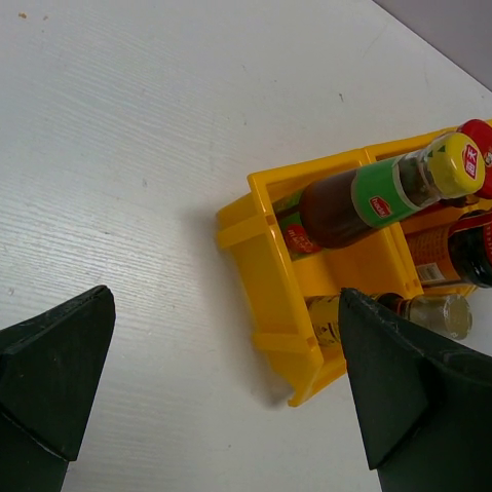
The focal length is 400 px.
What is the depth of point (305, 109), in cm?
42.3
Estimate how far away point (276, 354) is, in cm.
32.5
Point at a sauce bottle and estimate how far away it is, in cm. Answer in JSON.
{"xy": [341, 207], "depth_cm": 25.6}
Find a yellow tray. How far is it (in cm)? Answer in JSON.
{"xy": [377, 264], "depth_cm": 34.6}
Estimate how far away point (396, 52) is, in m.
0.52
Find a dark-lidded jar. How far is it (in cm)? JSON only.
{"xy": [489, 249], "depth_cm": 30.5}
